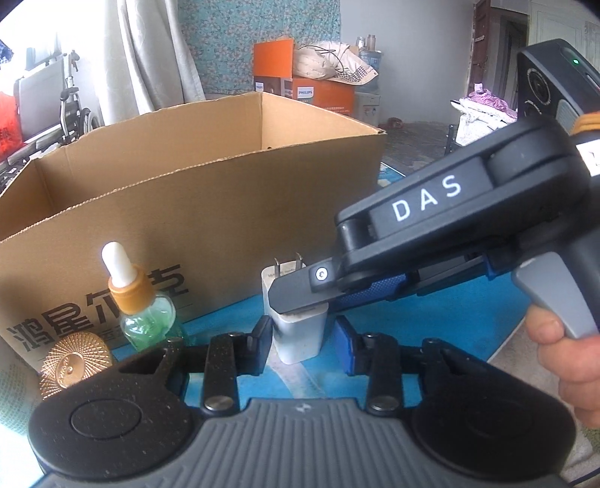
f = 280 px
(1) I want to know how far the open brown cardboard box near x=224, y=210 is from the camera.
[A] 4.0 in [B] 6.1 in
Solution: B
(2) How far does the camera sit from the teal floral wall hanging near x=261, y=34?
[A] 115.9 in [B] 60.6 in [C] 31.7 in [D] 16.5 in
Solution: B
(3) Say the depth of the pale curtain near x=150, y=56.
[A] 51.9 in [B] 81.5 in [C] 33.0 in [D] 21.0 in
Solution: C
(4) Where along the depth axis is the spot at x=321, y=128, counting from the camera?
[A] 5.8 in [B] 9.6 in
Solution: B
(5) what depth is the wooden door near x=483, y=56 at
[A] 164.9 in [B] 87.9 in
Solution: B
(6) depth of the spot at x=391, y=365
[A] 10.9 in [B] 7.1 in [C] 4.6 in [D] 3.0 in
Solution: D
